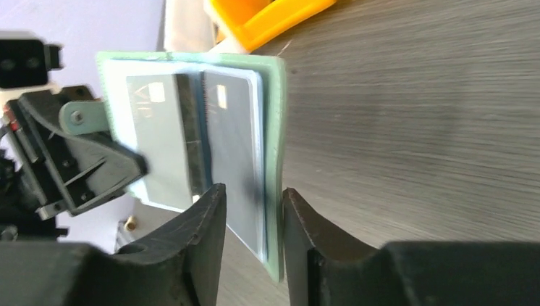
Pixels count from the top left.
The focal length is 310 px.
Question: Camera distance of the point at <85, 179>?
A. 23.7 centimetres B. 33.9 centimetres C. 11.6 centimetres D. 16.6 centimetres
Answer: A. 23.7 centimetres

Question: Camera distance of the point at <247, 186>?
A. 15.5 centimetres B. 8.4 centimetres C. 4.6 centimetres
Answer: A. 15.5 centimetres

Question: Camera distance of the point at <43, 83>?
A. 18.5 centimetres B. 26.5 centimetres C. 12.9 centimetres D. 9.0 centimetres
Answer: B. 26.5 centimetres

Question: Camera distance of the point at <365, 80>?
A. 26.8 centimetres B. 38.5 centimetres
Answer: A. 26.8 centimetres

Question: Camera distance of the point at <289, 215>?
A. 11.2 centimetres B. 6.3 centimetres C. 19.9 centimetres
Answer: A. 11.2 centimetres

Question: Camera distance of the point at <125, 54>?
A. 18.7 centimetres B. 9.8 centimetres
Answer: A. 18.7 centimetres

